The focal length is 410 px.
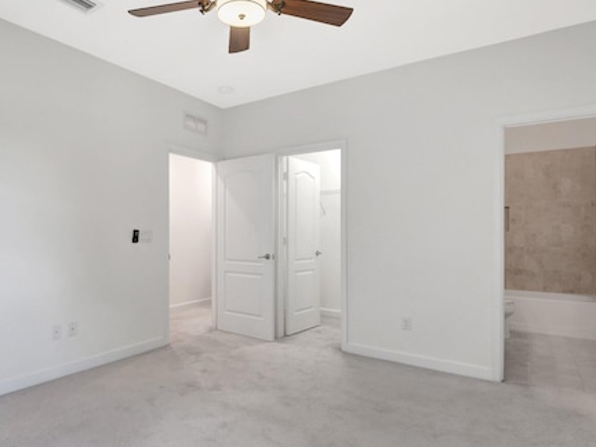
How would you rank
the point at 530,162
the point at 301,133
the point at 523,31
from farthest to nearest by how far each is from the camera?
the point at 530,162 > the point at 301,133 > the point at 523,31

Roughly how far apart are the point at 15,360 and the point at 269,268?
2561 millimetres

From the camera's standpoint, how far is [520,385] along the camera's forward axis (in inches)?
137

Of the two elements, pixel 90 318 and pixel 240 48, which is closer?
pixel 240 48

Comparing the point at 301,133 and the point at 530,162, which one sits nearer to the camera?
the point at 301,133

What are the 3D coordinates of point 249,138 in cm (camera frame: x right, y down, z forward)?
(-60, -101, 485)

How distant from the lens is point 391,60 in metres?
3.84

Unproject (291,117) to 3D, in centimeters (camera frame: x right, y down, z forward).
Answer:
(-9, -117, 457)

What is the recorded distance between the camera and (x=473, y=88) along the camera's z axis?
3684mm

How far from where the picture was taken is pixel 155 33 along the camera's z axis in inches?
122

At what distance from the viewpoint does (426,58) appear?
3.84 meters

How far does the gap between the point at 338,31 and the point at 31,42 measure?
7.94ft

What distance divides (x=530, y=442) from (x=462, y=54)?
2.95 meters

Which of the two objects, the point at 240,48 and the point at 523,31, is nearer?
the point at 240,48

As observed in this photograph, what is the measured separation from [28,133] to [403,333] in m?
3.66

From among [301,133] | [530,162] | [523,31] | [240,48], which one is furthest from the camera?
[530,162]

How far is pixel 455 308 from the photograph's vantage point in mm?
3720

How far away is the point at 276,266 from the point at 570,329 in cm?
351

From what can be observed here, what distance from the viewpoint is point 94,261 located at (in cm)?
344

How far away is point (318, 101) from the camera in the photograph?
4398mm

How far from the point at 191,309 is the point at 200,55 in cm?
398

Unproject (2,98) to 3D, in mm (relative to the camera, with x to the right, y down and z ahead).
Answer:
(-2220, -940, 2783)

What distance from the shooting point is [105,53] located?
340 centimetres
